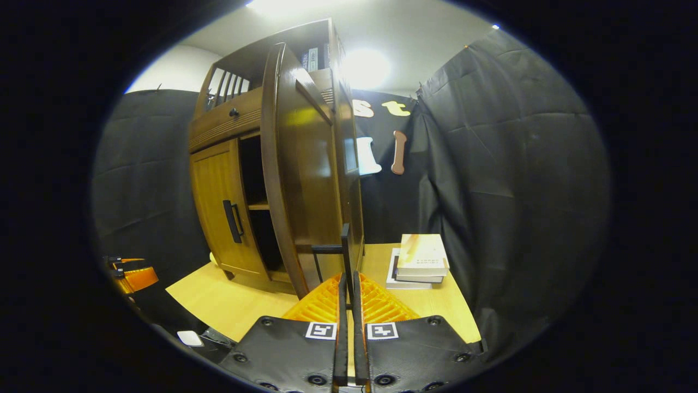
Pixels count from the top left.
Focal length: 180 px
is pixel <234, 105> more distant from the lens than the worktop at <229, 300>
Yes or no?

No

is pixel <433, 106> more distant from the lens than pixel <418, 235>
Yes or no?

Yes

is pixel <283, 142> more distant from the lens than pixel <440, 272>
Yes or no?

No

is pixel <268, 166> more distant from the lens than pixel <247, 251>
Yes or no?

No

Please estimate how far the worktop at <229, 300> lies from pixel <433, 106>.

178.2 cm

